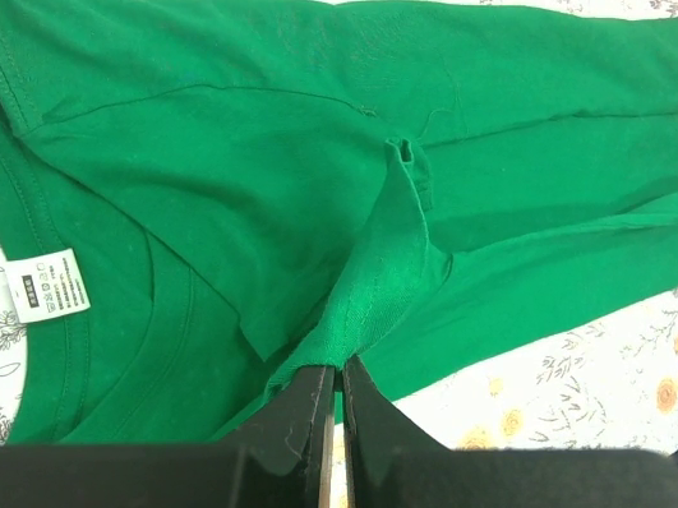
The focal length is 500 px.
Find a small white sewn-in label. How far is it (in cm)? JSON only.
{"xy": [47, 289], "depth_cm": 23.5}
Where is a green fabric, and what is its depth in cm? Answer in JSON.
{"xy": [331, 175], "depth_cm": 30.1}
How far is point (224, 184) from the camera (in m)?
0.270
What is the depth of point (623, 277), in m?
0.458
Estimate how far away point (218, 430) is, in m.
0.280
